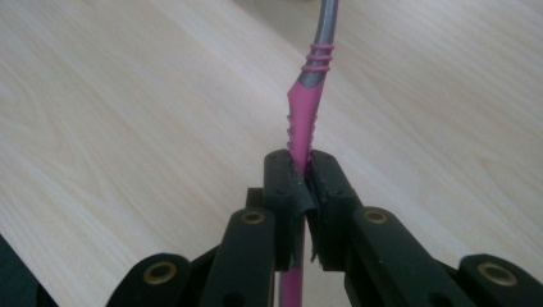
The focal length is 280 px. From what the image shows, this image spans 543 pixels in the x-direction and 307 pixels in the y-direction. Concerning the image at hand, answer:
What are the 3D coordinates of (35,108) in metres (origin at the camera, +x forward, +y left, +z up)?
(0.210, 0.179, 0.034)

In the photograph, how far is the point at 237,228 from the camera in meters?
0.064

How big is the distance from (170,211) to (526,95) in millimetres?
256

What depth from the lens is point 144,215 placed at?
0.188m

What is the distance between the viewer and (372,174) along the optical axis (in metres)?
0.185

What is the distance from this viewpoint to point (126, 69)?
0.212 metres

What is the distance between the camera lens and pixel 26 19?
227 millimetres

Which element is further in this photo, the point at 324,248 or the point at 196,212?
the point at 196,212

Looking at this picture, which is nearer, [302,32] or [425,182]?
[425,182]

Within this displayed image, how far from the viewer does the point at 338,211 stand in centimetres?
7.4

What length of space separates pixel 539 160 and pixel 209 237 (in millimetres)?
221

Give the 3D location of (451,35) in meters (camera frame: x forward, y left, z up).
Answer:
(0.203, -0.133, 0.087)

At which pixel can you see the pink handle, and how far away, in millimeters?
(302, 120), 85 millimeters

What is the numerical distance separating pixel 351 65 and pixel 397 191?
9.4 centimetres

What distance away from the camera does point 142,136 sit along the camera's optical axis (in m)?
0.200

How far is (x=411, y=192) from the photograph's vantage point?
0.181 m

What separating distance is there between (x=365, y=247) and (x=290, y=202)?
21 millimetres

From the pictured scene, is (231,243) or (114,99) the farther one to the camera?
(114,99)
